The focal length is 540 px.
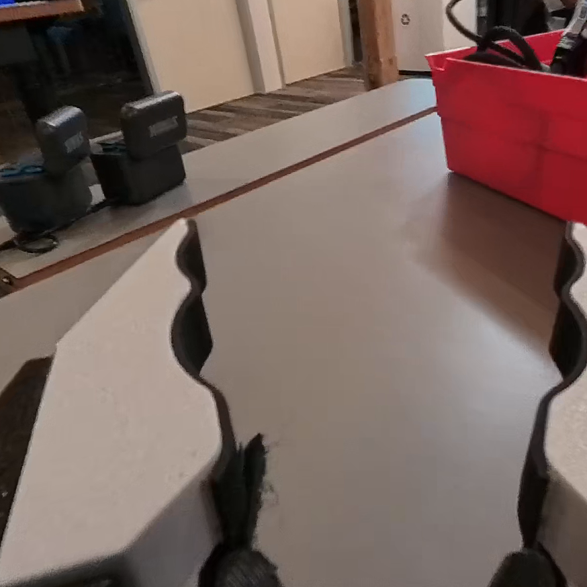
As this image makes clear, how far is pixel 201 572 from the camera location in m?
0.08

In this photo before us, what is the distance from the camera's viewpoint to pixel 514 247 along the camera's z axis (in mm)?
344

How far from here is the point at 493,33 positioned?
1.346 ft

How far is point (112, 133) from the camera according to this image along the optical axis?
3947 millimetres

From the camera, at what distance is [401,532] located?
0.622 ft

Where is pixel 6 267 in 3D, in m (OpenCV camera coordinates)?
(-0.209, -0.022, 0.451)

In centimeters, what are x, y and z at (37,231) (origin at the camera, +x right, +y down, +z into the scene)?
(-20.5, -5.4, 49.2)

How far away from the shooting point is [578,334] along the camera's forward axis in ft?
0.29

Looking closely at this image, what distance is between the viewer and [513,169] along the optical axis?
1.272ft

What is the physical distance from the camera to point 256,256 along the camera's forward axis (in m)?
0.40

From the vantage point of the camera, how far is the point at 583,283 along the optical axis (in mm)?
97
